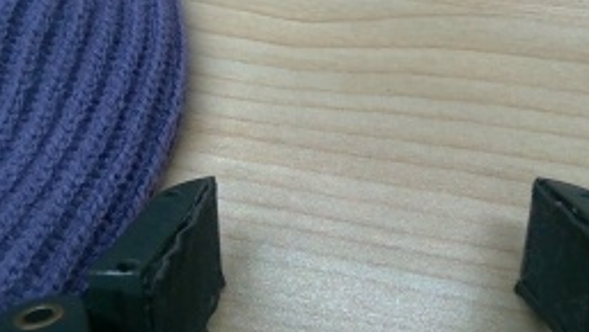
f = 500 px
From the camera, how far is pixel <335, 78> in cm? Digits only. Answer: 12.7
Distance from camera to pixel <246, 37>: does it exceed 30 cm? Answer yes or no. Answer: No.
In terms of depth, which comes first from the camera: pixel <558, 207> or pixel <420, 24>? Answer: pixel <558, 207>
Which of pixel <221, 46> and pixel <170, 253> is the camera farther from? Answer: pixel <221, 46>
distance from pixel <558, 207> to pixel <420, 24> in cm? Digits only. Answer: 7.3
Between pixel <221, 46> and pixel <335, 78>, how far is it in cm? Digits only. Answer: 3.2
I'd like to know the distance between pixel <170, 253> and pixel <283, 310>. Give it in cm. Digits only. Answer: 3.9
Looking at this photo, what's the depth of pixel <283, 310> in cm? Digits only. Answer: 10.1
